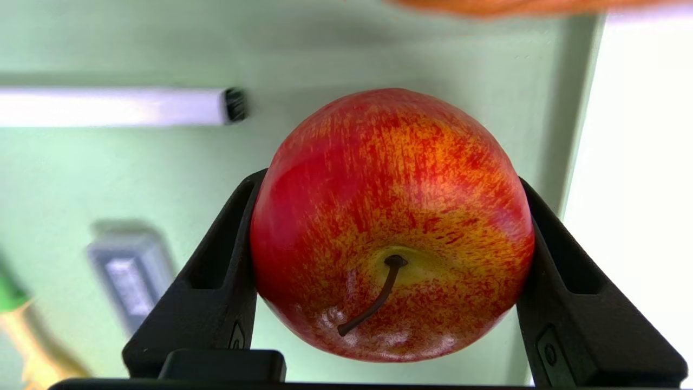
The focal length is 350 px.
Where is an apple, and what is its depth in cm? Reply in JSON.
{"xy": [393, 232], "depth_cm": 7.4}
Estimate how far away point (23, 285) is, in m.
0.21
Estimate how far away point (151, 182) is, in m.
0.17
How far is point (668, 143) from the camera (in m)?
0.14
